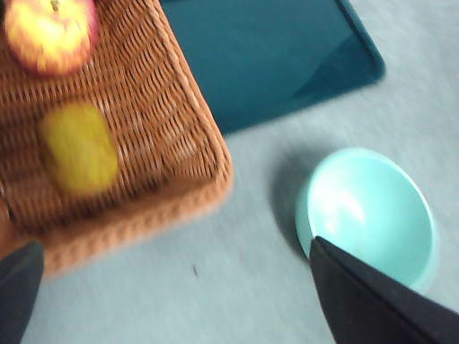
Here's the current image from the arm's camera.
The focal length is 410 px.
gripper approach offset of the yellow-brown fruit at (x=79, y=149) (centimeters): 16.4
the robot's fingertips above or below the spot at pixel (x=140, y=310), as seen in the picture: above
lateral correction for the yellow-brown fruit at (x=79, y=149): left
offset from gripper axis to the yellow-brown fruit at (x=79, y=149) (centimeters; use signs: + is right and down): (-7.1, 2.7)
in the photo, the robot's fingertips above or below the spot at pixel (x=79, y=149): below
